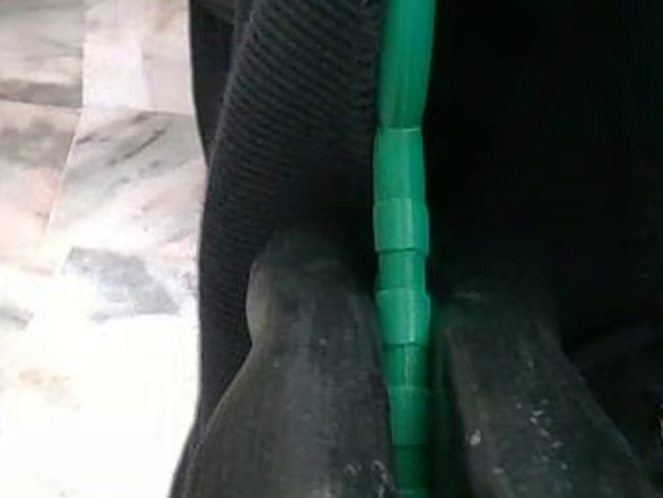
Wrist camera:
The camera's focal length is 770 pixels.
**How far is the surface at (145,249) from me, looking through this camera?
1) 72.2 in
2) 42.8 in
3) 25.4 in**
2

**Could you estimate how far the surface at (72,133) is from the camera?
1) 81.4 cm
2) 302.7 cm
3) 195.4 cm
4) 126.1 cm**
4

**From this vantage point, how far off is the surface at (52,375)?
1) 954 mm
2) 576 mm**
1

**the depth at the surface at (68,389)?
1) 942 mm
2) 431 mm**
1

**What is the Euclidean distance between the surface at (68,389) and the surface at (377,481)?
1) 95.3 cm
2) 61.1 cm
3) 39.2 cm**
1

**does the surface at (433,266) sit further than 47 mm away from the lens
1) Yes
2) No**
1

